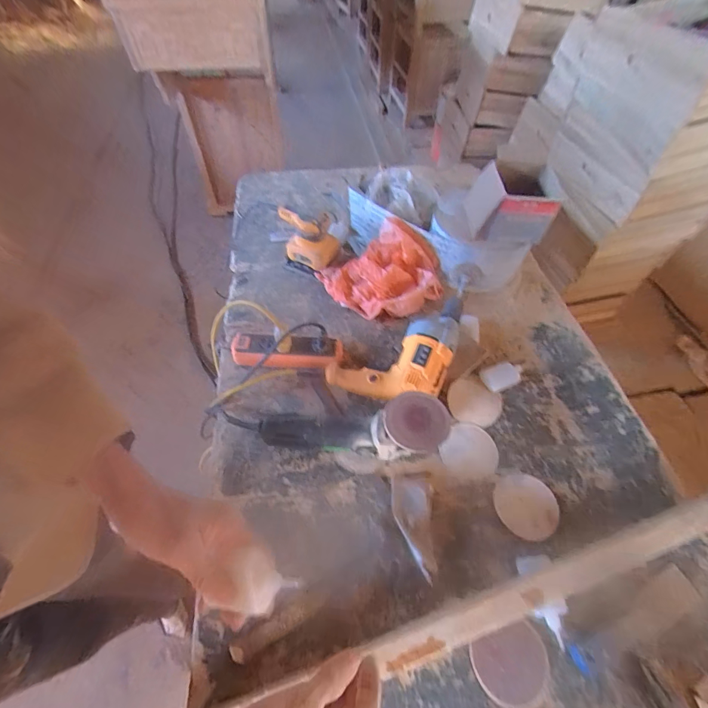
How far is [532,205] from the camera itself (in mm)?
658

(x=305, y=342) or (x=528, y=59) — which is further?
(x=528, y=59)

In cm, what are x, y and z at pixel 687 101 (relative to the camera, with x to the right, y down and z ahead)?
(84.6, -64.1, 90.1)

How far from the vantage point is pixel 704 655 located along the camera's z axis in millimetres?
448

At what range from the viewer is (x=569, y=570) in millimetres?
436

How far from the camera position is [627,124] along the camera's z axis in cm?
104.0

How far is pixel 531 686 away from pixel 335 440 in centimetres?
37.9

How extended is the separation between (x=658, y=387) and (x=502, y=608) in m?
1.360

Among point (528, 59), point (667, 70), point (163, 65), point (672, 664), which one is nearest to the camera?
point (672, 664)

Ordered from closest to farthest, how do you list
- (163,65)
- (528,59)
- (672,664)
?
1. (672,664)
2. (163,65)
3. (528,59)

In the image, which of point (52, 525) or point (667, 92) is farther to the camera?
point (667, 92)

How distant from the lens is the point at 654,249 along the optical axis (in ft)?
3.961

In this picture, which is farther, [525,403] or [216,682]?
[525,403]

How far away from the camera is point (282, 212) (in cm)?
75.7

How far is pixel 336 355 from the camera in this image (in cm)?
68.2

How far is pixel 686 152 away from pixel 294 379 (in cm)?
116.2

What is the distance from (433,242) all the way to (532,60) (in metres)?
1.252

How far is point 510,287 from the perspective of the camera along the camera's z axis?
2.589 ft

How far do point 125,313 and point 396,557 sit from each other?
149.6 cm

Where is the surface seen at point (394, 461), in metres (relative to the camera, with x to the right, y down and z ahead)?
(0.066, 0.177, 0.582)

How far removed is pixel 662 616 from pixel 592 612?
0.362ft

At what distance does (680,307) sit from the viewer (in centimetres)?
143.3

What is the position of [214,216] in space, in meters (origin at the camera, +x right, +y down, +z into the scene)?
(-0.776, -0.766, 1.976)
